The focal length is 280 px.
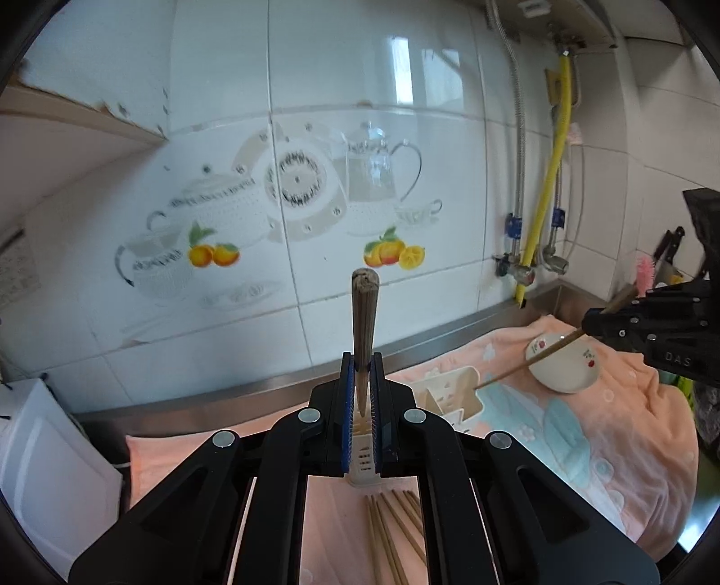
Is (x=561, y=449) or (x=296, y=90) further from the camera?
(x=561, y=449)

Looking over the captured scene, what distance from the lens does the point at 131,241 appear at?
0.796ft

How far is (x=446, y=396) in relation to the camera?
0.36 meters

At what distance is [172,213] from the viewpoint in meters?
0.26

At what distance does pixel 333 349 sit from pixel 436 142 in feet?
1.13

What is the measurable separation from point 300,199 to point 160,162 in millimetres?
181

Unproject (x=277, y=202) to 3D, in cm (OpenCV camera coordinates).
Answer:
(-10.0, -10.3, 30.3)

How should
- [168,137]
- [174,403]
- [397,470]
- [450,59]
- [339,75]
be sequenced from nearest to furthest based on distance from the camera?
1. [397,470]
2. [168,137]
3. [339,75]
4. [450,59]
5. [174,403]

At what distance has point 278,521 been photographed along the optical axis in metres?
0.04

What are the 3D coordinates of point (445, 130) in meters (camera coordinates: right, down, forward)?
(0.121, -0.233, 0.341)

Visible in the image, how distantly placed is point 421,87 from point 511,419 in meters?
0.55

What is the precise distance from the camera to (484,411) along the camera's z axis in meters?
0.43

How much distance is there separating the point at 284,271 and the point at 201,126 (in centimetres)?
21.0

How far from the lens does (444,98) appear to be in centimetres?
32.0

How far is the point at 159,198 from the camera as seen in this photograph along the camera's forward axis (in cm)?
24.1

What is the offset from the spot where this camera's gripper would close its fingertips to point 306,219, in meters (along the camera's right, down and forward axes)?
(-0.068, -0.122, 0.194)

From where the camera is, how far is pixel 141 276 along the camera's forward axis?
264mm

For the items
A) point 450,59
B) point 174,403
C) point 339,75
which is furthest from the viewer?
point 174,403

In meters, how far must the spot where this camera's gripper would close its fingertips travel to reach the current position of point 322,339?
0.28

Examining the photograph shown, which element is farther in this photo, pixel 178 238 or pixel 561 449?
pixel 561 449

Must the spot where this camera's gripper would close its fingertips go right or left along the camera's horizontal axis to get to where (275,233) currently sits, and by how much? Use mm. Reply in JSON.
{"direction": "left", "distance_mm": 104}

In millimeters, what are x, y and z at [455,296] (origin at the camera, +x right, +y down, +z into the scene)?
(164, 11, 474)

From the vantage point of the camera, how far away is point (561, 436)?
33.2 cm

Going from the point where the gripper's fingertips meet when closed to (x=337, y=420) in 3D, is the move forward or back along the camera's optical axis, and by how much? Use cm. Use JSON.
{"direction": "back", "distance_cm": 5.5}

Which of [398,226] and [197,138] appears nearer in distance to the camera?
[197,138]

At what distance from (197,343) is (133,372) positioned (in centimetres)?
13.4

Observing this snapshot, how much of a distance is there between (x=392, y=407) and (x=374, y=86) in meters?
0.36
